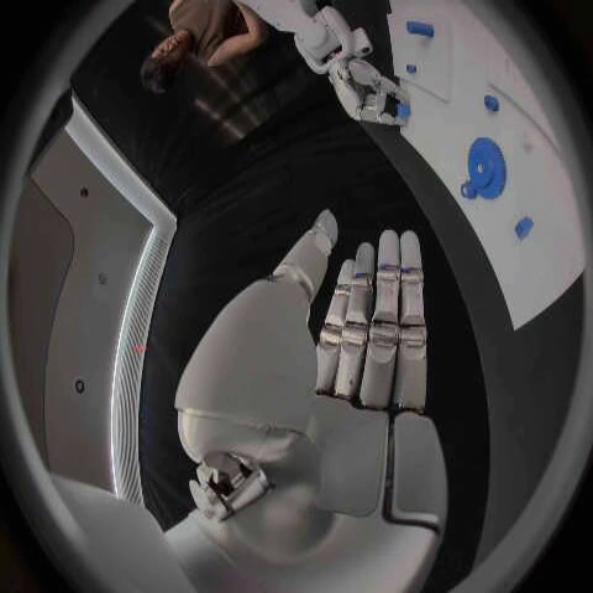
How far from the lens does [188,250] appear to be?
119.4 cm

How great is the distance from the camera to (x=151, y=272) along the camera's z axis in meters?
1.15

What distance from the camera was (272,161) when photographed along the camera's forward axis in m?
1.17

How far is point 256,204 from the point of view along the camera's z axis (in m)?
1.03

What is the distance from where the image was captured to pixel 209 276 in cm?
96.8

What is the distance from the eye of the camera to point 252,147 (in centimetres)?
122.0

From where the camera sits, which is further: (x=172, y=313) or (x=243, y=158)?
(x=243, y=158)

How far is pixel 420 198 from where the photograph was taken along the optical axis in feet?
1.01

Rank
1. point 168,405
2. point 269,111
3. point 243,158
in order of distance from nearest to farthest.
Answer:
point 168,405, point 269,111, point 243,158

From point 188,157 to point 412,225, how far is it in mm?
1698

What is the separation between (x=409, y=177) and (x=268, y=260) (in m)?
0.66

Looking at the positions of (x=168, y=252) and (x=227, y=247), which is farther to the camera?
(x=168, y=252)

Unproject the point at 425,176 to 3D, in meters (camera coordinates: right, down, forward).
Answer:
(0.267, -0.203, 0.258)

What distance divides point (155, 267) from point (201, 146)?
3.118ft

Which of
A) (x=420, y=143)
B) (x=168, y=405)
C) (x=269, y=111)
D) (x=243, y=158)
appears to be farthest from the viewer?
(x=243, y=158)

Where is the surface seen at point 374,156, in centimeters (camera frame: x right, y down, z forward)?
(46.6, -68.8, 82.9)

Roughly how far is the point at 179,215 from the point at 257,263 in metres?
1.42

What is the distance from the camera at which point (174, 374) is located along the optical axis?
821 mm

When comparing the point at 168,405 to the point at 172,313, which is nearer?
the point at 168,405

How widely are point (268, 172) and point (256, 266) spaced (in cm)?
68.5

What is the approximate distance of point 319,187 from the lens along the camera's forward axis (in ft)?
2.87

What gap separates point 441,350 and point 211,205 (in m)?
1.69

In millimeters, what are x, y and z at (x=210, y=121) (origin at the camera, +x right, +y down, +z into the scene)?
(-678, -1082, 920)
